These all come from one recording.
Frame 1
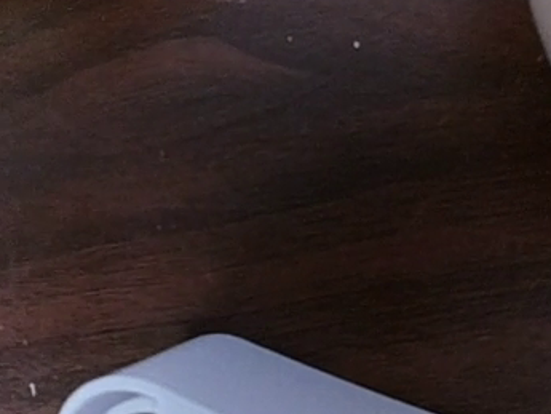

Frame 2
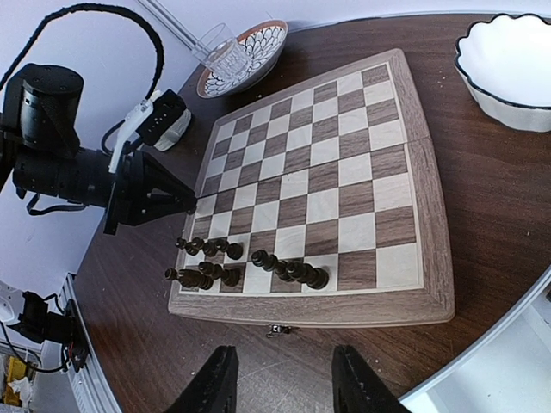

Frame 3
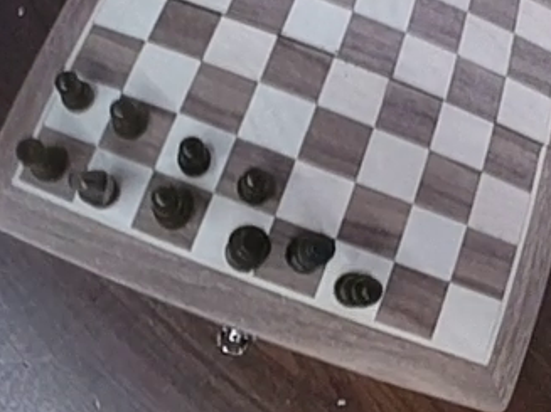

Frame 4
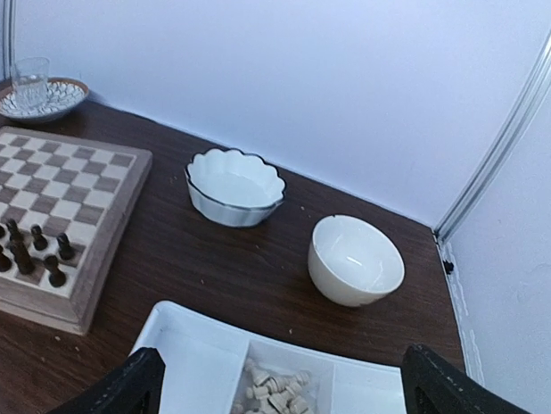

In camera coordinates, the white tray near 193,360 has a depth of 9.4 inches.
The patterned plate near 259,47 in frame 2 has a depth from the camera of 20.1 inches.
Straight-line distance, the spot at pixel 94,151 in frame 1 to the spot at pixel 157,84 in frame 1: 0.8 inches.
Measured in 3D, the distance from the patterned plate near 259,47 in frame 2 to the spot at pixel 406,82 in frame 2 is 13.9 inches.
